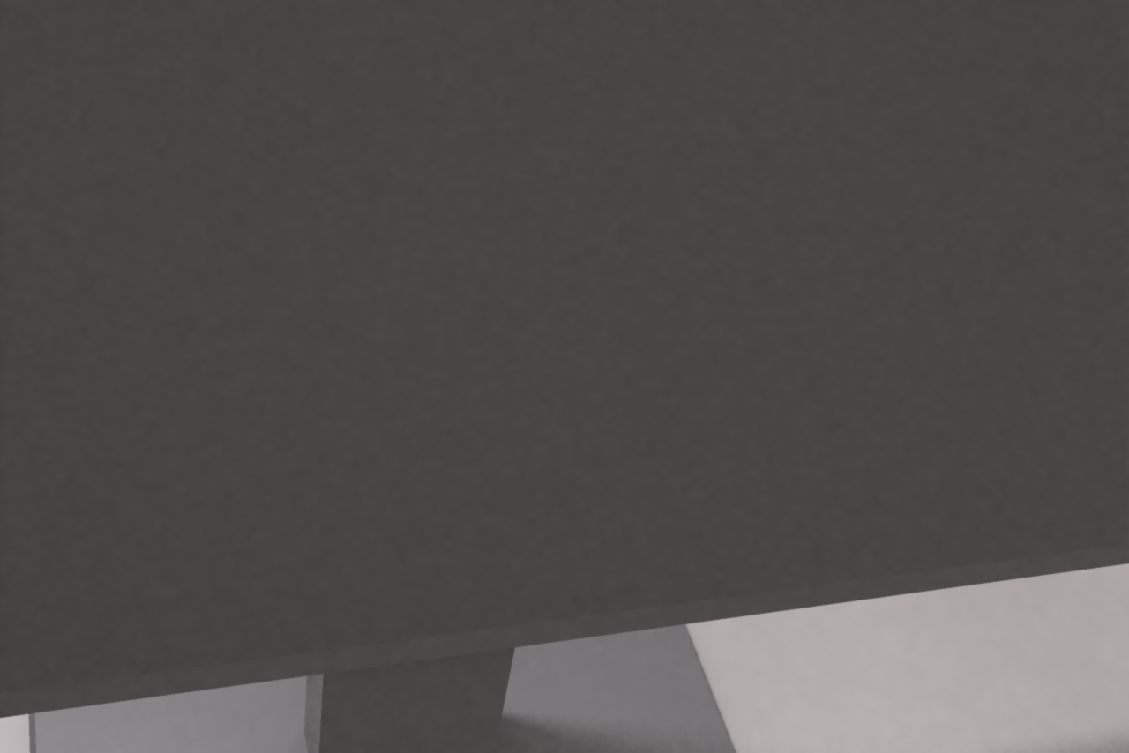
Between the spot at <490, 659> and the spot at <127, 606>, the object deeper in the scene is the spot at <490, 659>.
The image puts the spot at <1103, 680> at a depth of 22.1 in.
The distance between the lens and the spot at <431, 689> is 17.5 in.
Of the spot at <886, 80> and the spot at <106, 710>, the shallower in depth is the spot at <886, 80>.
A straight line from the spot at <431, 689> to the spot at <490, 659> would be 0.8 in long.
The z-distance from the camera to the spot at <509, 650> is 17.4 in.
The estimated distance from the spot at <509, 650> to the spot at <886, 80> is 8.0 in.
